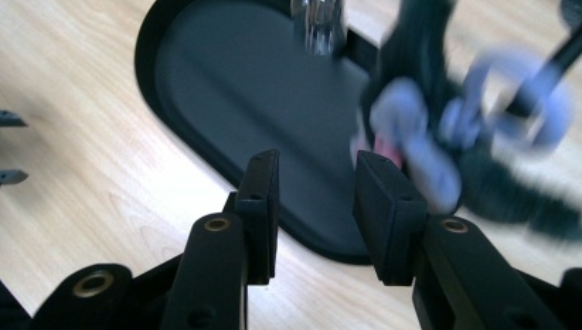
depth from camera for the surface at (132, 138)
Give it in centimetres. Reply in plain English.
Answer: From where the picture was taken, the surface at (132, 138) is about 29.6 centimetres away.
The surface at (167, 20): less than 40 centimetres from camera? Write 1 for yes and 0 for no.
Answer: 1
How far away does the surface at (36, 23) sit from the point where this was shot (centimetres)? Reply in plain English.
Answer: The surface at (36, 23) has a depth from the camera of 32.8 centimetres.
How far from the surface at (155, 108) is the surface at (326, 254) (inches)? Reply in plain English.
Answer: The 3D distance between the surface at (326, 254) and the surface at (155, 108) comes to 8.0 inches.
